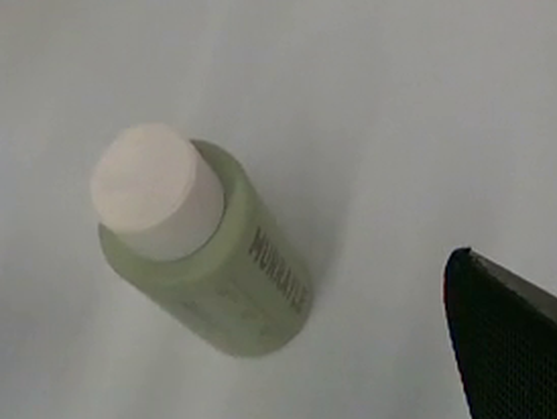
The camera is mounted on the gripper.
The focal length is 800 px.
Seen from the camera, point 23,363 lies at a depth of 0.460 m.
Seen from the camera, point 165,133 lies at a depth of 0.309 m.
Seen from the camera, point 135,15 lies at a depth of 0.543 m.
